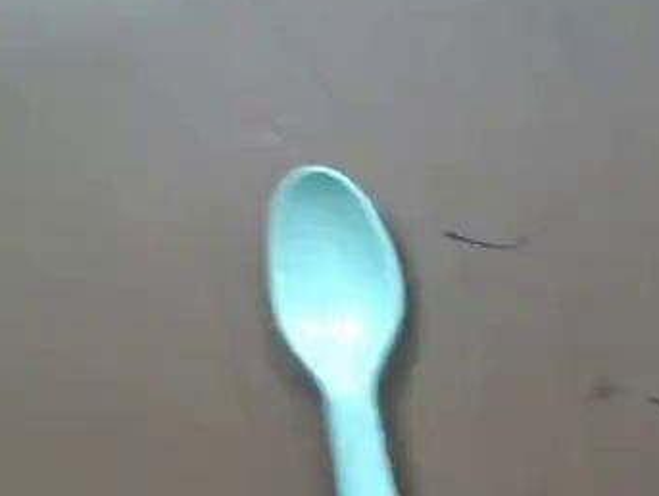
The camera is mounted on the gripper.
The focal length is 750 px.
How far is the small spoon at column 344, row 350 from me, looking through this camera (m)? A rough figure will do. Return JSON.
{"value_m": 0.19}
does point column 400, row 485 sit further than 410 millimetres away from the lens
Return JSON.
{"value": false}
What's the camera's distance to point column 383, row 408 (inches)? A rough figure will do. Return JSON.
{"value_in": 8}
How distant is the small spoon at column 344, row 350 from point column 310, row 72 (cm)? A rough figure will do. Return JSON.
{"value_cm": 7}
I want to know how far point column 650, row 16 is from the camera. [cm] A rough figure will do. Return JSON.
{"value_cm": 18}
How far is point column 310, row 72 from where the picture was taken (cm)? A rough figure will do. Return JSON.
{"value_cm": 20}
